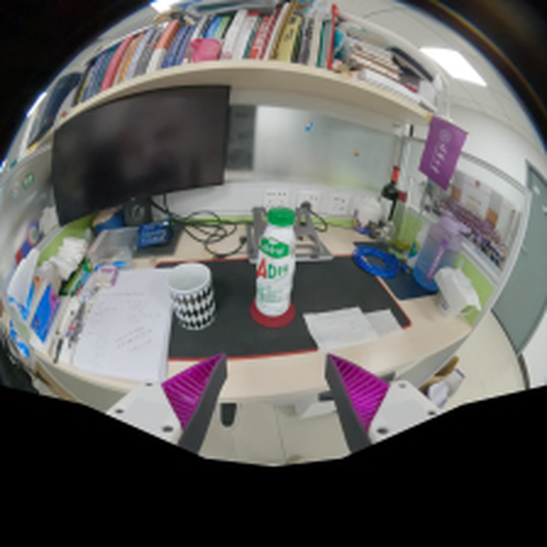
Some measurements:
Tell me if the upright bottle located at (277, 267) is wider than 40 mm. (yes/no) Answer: yes
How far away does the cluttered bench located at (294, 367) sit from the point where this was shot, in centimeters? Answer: 32 cm
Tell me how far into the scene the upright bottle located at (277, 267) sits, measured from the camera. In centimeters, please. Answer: 34 cm
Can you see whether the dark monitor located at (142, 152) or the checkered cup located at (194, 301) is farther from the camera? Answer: the dark monitor
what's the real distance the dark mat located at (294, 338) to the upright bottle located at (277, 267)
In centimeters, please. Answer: 13 cm
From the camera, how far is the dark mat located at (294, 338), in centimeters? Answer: 37 cm
